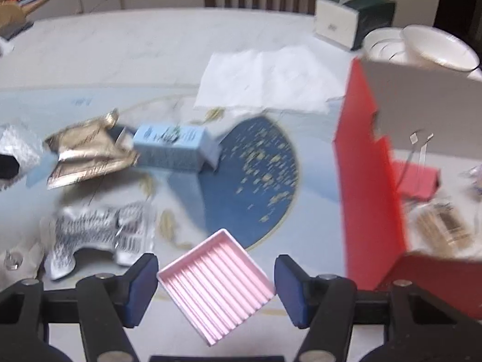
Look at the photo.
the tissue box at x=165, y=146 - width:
4.6 centimeters
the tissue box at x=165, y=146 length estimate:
8.8 centimeters
